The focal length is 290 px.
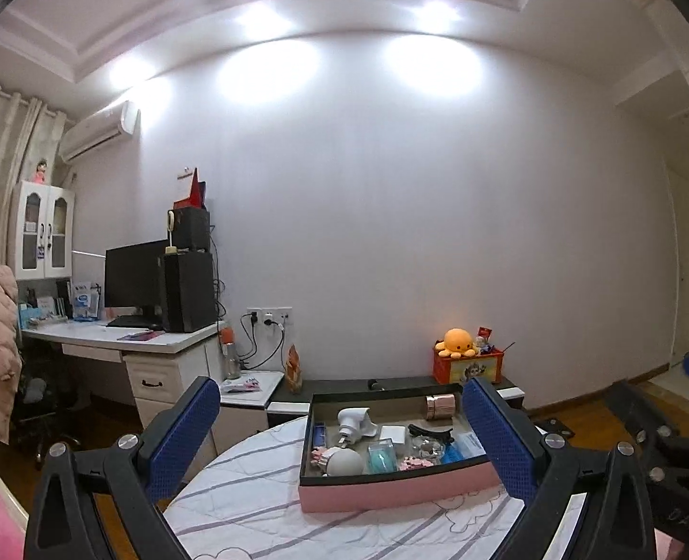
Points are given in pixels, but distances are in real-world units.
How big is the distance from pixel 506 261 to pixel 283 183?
4.225 feet

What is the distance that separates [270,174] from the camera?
1.474 m

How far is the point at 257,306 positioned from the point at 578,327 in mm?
1986

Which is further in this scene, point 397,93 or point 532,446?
point 397,93

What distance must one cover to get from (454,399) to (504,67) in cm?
213.8

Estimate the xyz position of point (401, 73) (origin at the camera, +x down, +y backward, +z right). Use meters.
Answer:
(-1.252, -1.436, 0.351)

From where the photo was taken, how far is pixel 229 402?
3.701 ft

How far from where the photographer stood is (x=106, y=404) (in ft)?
5.248

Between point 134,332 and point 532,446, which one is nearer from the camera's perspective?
point 532,446

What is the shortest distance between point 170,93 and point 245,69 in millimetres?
574

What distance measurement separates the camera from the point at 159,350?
37.91 inches

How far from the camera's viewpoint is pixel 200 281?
129.5 cm

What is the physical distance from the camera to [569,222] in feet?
4.711

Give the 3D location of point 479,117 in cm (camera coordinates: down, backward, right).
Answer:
(-97.8, -143.4, 80.6)

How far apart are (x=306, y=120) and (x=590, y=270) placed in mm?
2004

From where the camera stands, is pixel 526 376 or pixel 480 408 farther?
pixel 526 376

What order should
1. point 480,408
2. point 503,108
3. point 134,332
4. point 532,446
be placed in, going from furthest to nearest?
point 503,108 > point 134,332 > point 480,408 > point 532,446

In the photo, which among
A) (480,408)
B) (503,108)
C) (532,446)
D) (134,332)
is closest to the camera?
(532,446)

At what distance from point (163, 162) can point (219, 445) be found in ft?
5.451

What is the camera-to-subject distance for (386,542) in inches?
8.19

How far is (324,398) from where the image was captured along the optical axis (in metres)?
0.491

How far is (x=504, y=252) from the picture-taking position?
1.457m

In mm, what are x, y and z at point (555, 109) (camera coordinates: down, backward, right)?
(-1222, -1411, 1487)
